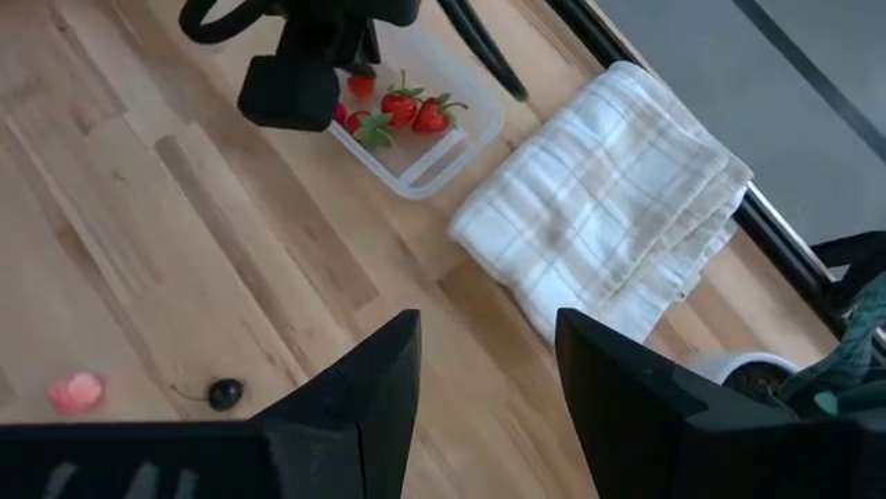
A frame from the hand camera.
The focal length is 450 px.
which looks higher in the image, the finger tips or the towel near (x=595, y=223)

The towel near (x=595, y=223) is higher in the image.

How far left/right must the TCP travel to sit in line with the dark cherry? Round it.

Close to 7 inches left.

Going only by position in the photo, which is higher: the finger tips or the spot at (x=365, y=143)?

In the photo, the spot at (x=365, y=143) appears higher than the finger tips.

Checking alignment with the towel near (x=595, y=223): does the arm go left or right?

right

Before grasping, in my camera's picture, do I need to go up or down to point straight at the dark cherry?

The answer is down.

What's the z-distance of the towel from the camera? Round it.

Estimated at 16 inches.

